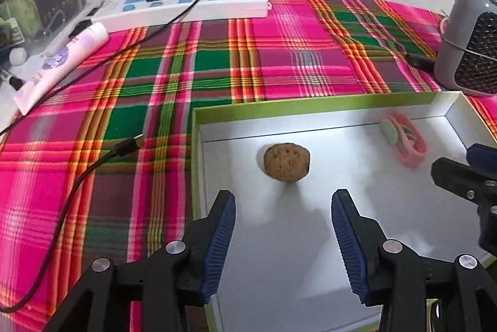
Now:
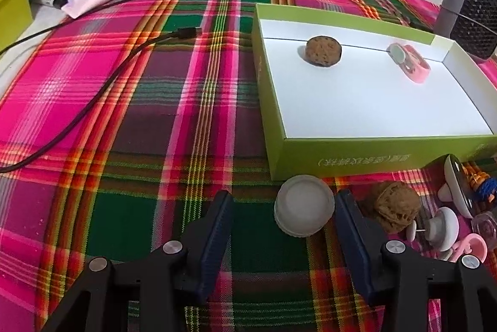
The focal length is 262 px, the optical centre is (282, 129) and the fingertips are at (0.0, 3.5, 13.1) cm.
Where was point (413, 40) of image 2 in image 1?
[408, 104]
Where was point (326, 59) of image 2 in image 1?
[291, 174]
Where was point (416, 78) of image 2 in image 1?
[411, 163]
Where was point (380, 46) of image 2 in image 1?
[367, 120]
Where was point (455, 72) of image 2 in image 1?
[458, 127]
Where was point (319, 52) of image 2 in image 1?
[280, 167]
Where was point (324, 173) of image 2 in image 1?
out of view
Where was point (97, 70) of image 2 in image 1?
[48, 202]
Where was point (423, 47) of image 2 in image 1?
[421, 108]
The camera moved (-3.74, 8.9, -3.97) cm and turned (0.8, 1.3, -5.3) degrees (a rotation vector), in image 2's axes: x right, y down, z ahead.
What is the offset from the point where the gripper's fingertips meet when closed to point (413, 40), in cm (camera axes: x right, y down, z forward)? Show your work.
Match in image 1: (408, 104)
Lens distortion: too large to triangulate
Estimated depth: about 24.9 cm
Right of the camera: about 14.2 cm
Down from the camera: about -9.8 cm
From the fingertips = (right, down, depth) - fingertips = (14.2, -9.8, 24.9) - (0.0, 3.5, 13.1) = (14.2, -13.3, 11.8) cm
Would closing now pinch that exact spot? no
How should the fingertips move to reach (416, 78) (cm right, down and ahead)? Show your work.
Match in image 1: (411, 163)
Lens distortion: too large to triangulate
Estimated depth: about 22.8 cm
Right of the camera: about 13.0 cm
Down from the camera: about -5.0 cm
From the fingertips = (right, down, depth) - fingertips = (13.0, -5.0, 22.8) - (0.0, 3.5, 13.1) = (13.0, -8.5, 9.7) cm
Would closing now pinch that exact spot? no
